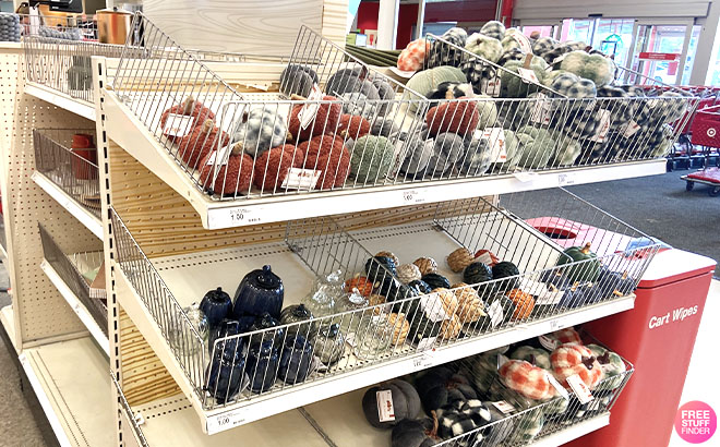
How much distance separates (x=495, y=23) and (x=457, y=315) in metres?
0.99

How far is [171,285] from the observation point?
1.43 m

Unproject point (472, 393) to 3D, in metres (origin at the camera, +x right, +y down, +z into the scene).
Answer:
(0.33, 0.50, 1.65)

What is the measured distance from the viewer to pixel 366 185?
1.17 metres

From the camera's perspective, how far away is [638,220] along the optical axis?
5652mm

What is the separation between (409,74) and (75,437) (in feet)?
5.28

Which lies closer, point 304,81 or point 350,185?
point 350,185

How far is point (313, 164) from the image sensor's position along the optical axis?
108 cm

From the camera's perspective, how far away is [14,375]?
101 inches

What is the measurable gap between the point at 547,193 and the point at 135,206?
6.18 meters

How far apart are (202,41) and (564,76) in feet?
4.05

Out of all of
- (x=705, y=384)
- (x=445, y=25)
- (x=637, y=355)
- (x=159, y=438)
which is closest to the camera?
(x=159, y=438)

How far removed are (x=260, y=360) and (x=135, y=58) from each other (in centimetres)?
82

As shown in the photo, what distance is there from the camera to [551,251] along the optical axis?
1.91 m

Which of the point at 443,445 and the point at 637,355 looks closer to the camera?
the point at 443,445

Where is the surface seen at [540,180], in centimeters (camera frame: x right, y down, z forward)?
(46, -11, 144)

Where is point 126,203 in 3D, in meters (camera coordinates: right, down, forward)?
(-0.58, -0.05, 1.41)

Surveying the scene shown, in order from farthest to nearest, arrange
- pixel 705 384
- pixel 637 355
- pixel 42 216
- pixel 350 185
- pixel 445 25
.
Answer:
pixel 445 25, pixel 705 384, pixel 42 216, pixel 637 355, pixel 350 185

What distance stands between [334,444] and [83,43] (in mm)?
1436

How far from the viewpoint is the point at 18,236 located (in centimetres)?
223

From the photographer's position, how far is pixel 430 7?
13930 mm

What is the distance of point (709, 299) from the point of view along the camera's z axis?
371cm

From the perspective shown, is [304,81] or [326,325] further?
[304,81]
